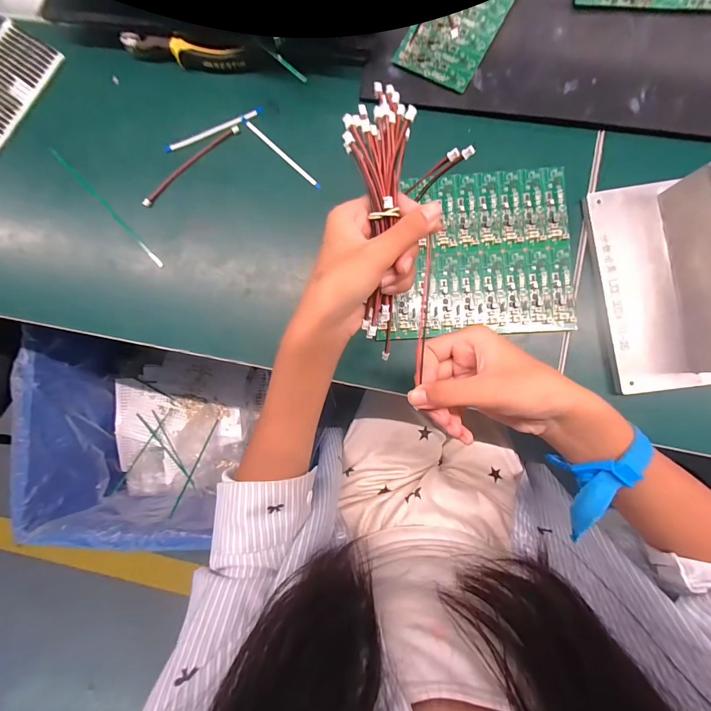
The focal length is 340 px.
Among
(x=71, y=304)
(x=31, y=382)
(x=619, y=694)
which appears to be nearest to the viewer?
(x=619, y=694)

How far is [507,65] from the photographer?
0.356m

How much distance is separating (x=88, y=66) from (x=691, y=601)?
2.454 feet

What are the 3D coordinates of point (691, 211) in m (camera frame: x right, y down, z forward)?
(0.297, -0.127, 0.301)

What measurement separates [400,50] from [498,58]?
0.339ft

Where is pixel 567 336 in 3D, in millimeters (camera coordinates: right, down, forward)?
(211, -19, 340)

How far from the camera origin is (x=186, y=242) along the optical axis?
1.217ft

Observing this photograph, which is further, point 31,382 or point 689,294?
point 31,382

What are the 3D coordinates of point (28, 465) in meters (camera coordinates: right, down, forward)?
(-0.497, 0.168, 0.519)

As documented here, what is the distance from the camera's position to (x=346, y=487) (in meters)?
0.462

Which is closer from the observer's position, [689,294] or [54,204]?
[689,294]

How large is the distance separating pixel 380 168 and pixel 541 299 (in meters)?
0.216

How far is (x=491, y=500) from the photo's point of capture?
0.453 meters

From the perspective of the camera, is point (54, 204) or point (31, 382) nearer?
point (54, 204)

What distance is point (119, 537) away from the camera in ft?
1.608

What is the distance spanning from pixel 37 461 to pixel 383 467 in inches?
21.10

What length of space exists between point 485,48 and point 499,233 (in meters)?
0.194

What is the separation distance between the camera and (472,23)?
0.356 meters

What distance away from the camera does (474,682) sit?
20.8cm

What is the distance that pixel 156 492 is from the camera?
0.663 m

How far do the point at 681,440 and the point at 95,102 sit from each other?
0.721 meters

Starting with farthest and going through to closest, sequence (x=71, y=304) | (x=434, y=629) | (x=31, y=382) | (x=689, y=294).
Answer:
(x=31, y=382)
(x=71, y=304)
(x=689, y=294)
(x=434, y=629)

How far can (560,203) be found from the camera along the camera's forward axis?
1.132ft
